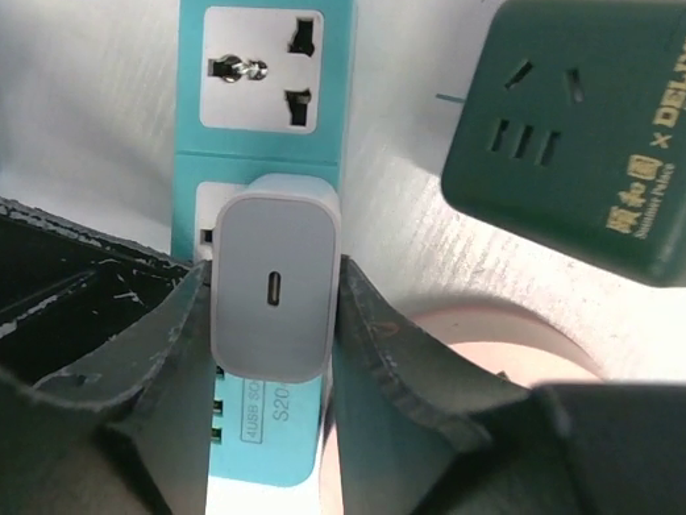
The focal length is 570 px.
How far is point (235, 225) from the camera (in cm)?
12.6
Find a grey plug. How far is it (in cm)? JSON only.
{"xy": [274, 239], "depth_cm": 12.6}
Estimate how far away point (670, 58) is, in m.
0.107
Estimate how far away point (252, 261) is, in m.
0.127
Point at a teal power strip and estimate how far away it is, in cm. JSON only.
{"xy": [263, 1], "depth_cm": 15.4}
